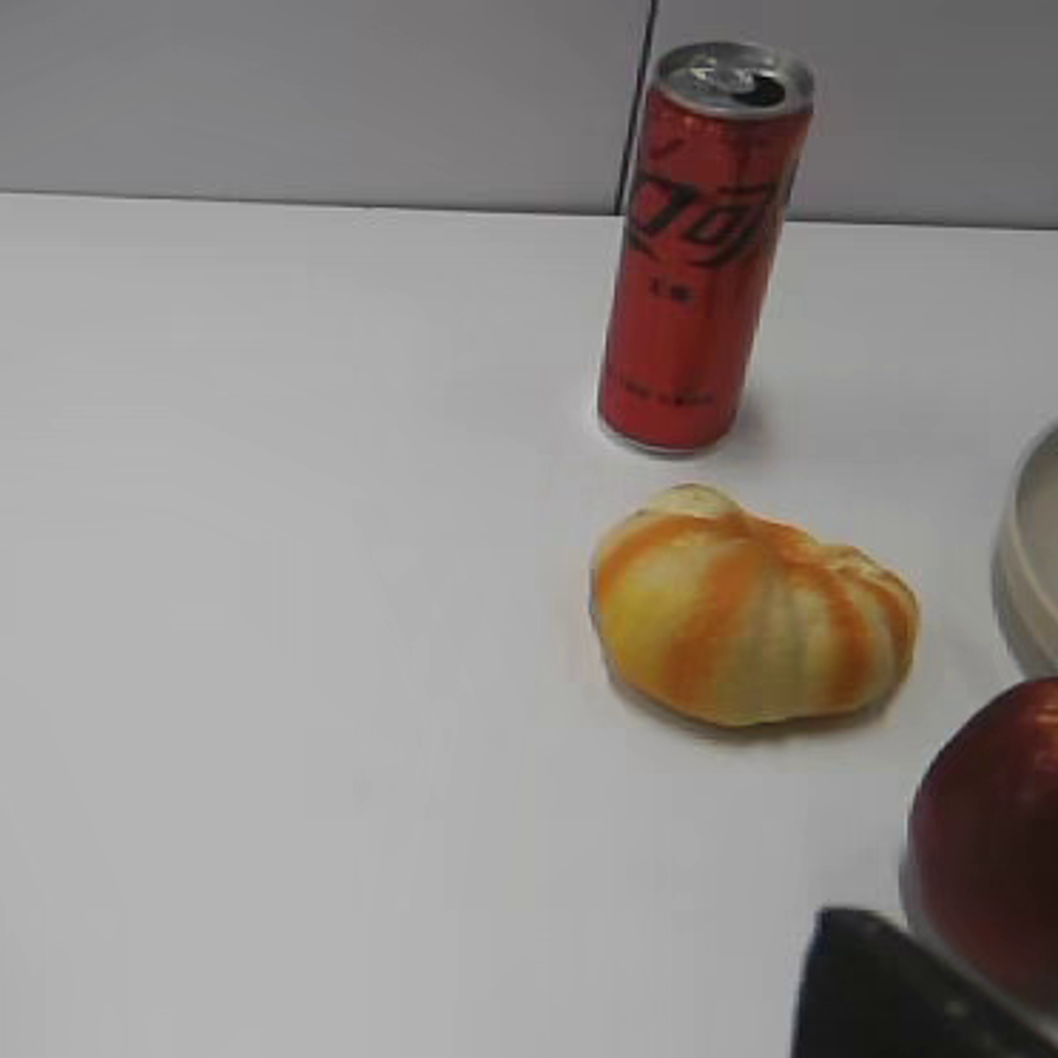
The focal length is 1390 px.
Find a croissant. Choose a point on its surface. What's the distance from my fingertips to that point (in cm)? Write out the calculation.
Where the fingertips would meet: pixel (386, 1020), depth ≈ 12.0 cm
Croissant: pixel (735, 618), depth ≈ 41.1 cm
Forward = object depth − fingertip depth = 41.1 − 12.0 = 29.1 cm
Right of the fingertips ≈ 10.8 cm
Down from the fingertips ≈ -4.0 cm
Straight-line distance = √(forward² + right² + down²) = √(29.1² + 10.8² + (-4.0)²) = 31.3 cm
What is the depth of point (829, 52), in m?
0.610
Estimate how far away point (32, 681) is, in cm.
44.9
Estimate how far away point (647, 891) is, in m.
0.393
